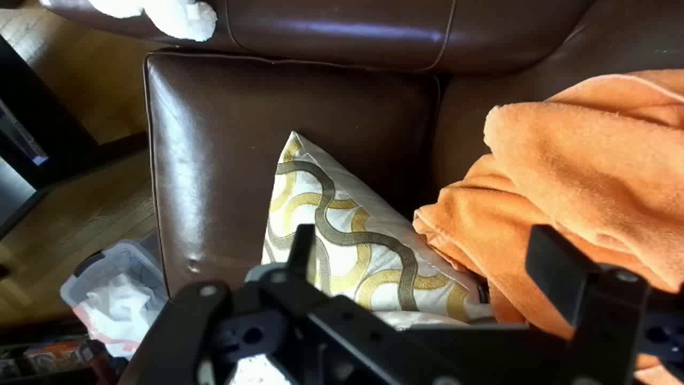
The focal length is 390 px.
How far away does pixel column 88, row 160 sit from the point where this was shot? In mm, please. Leave out the unit.
988
farther from camera: pixel column 119, row 204 than pixel column 379, row 283?
Yep.
Between pixel column 301, row 31 and pixel column 100, row 128, which is nearer the lens?
pixel column 301, row 31
camera to pixel column 567, row 118 distance pls
In mm, please. Leave out the unit.
376
From this vantage point, how far off is pixel column 215, row 344? In mm, please. Leave out the unit.
96
